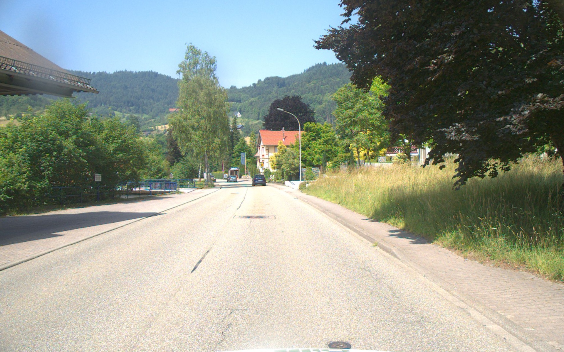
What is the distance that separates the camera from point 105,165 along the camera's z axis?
31941 millimetres

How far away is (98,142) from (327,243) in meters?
23.6

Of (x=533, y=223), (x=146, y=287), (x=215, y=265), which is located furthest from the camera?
(x=533, y=223)

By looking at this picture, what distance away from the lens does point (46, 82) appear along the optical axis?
14626mm

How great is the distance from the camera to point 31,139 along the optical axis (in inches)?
1069

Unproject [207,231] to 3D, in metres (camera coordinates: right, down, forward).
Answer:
(-2.15, 1.51, 12.89)

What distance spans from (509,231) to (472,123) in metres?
2.18

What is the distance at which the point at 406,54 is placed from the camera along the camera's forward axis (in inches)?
337

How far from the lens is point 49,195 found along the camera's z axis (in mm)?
27089

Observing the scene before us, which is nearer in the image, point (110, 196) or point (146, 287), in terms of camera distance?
point (146, 287)

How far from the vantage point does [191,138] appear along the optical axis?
195ft

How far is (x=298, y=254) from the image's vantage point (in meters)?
9.15

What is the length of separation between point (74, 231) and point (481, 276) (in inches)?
454

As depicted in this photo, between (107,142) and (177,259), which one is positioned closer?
(177,259)

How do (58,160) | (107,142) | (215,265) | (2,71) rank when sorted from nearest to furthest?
(215,265), (2,71), (58,160), (107,142)

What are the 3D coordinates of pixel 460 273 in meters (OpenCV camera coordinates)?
(2.59, 1.43, 7.08)

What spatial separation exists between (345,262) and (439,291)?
2.29 m

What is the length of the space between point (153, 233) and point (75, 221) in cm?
720

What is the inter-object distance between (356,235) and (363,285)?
17.7 ft

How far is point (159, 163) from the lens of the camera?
228ft

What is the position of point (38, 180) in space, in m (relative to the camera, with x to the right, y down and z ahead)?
(-13.86, 0.41, 26.45)

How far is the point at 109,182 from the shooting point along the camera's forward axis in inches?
1327
